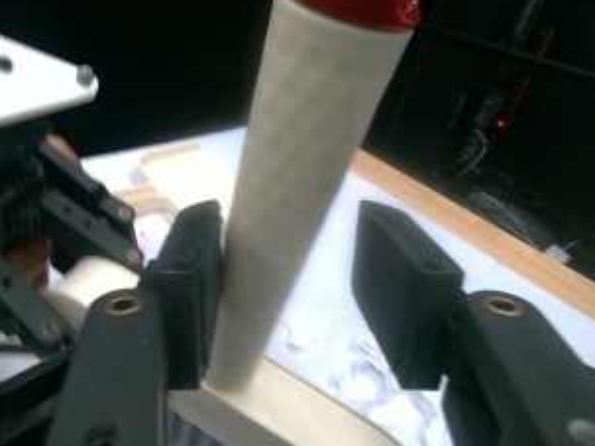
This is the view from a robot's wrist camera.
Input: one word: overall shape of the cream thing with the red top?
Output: Cylinder
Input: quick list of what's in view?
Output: black gripper jaws, cream red-topped object, white tabletop, wood edging, cables
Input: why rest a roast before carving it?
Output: Resting lets the meat hold onto more of its juices when it's cut.
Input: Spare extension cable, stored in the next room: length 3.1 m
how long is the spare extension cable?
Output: The spare extension cable is 3.1 m long.
Input: Of the spot at pixel 368,340 and the spot at pixel 450,164, which sits deeper in the scene?
Output: The spot at pixel 450,164.
Input: What's the depth to the spot at pixel 50,228?
Output: Approx. 0.173 meters.
Input: How far is the spot at pixel 328,295 from where the picture was taken?
Output: Approx. 0.388 meters.
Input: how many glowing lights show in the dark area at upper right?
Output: There's one glowing light there.
Input: Which one's further back, the spot at pixel 427,132 or the spot at 311,166?
Output: The spot at pixel 427,132.
